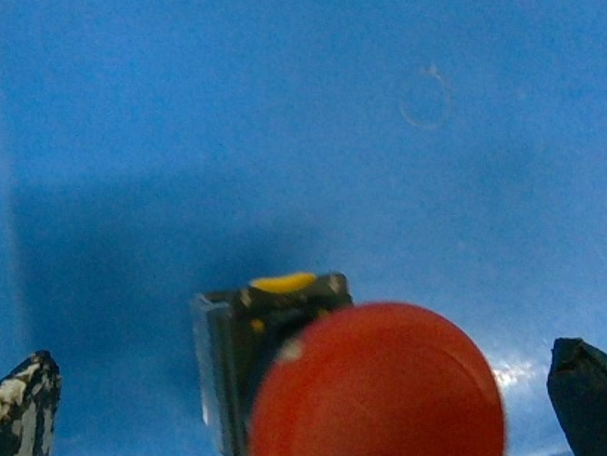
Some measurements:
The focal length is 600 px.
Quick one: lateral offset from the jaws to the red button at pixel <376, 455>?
Right by 0.006 meters
